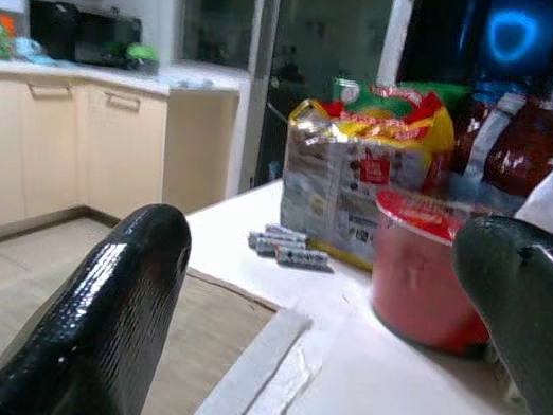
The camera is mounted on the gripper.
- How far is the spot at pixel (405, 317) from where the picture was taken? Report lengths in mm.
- 294 mm
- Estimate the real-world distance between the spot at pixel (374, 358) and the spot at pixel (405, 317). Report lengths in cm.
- 3.9 cm
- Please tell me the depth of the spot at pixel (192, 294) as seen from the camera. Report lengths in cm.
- 31.1 cm
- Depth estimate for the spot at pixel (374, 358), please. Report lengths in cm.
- 27.5 cm
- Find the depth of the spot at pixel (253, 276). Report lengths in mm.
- 354 mm
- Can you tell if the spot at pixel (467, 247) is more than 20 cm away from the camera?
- No
